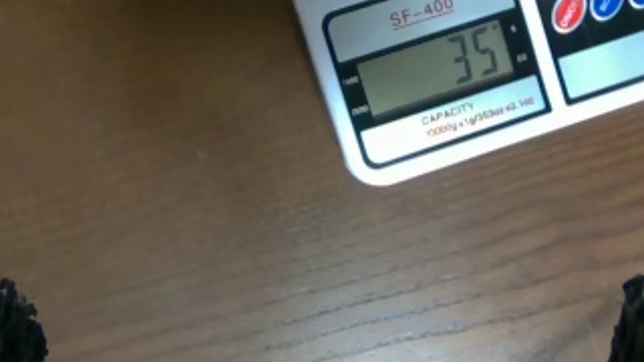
Operator: If you guide a person facing the camera toward the display by clock directions, with 12 straight ahead, is it closer to 3 o'clock or 9 o'clock?
Robot: 9 o'clock
Operator: A crop window starts centred on the image; to bring it closer to the display, should it slide right or left?
Robot: right
